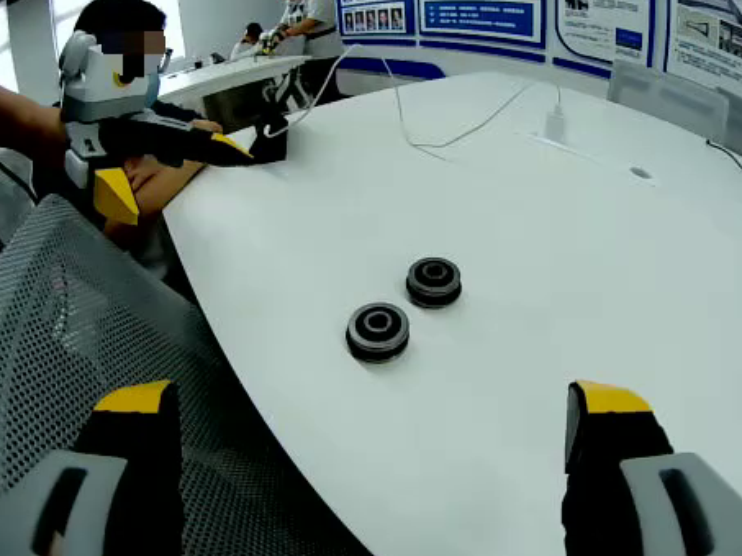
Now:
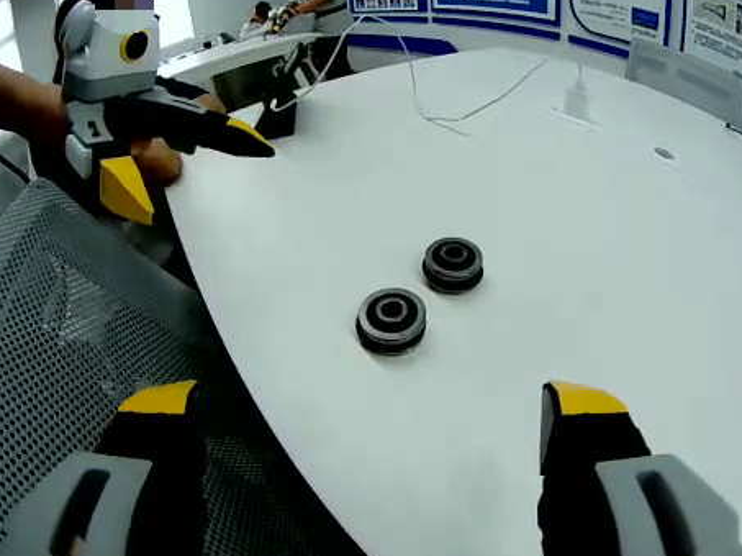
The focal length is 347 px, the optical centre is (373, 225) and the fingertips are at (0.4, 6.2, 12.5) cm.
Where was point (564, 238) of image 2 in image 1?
[539, 256]
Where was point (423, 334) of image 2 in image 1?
[407, 343]
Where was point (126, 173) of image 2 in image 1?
[117, 181]
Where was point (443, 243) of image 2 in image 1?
[424, 262]
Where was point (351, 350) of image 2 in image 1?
[341, 358]
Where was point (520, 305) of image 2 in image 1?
[500, 316]
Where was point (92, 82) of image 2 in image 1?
[89, 105]
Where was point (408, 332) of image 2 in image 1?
[393, 341]
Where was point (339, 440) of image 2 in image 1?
[333, 438]
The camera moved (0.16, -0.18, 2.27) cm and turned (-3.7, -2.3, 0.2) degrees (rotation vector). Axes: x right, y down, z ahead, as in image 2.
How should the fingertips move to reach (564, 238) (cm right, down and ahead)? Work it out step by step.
Match in image 1: (539, 256)
Lens distortion: too large to triangulate
Estimated depth: about 26.7 cm
Right of the camera: about 16.4 cm
Down from the camera: about 1.2 cm
From the fingertips = (right, down, depth) - fingertips = (16.4, 1.2, 26.7) - (0.4, 6.2, 12.5) = (16.0, -5.0, 14.2) cm
Between the fingers? no
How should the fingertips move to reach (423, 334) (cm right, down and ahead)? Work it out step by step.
Match in image 1: (407, 343)
Lens distortion: too large to triangulate
Estimated depth: about 20.4 cm
Right of the camera: about 3.1 cm
Down from the camera: about 6.7 cm
From the fingertips = (right, down, depth) - fingertips = (3.1, 6.7, 20.4) - (0.4, 6.2, 12.5) = (2.7, 0.5, 7.9) cm
Between the fingers? no
